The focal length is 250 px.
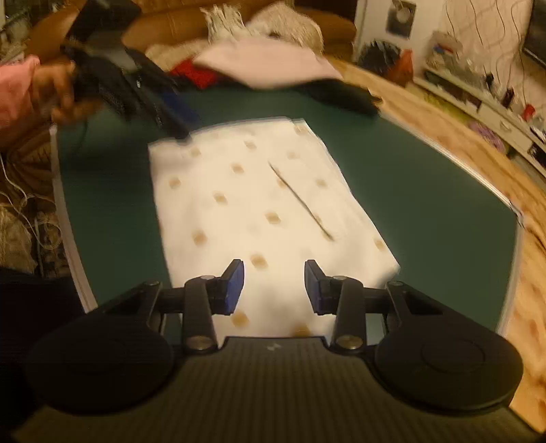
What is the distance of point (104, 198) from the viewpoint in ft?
0.938

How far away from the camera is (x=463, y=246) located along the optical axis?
27.1 centimetres

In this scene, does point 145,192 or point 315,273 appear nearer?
point 315,273

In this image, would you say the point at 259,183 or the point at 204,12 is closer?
the point at 259,183

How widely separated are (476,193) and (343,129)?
0.264m

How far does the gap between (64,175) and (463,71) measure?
217.4 cm

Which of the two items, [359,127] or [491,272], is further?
[359,127]

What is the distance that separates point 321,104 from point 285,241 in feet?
1.105

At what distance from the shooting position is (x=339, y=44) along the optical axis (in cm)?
133.2

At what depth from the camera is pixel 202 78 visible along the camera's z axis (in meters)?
0.466

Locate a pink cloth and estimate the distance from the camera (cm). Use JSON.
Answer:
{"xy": [269, 64], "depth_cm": 47.8}

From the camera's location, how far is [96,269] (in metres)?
0.225

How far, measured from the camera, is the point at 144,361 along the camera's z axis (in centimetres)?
4.7

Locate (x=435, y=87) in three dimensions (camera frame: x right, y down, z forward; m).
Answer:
(1.178, -0.955, 1.429)

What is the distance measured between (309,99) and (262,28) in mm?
1082

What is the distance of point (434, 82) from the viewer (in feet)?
4.791

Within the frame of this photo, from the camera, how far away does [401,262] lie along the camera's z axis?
0.834 ft

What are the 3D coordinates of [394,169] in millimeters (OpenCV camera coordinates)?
(179, -71, 352)
